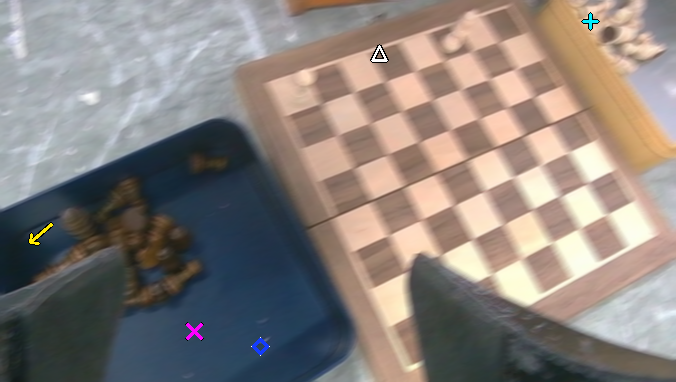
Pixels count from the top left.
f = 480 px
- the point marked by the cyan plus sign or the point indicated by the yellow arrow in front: the point indicated by the yellow arrow
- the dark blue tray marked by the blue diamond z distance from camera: 0.341 m
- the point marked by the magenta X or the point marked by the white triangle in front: the point marked by the magenta X
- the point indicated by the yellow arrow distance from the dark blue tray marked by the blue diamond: 0.181 m
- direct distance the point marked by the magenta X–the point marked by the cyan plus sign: 0.471 m
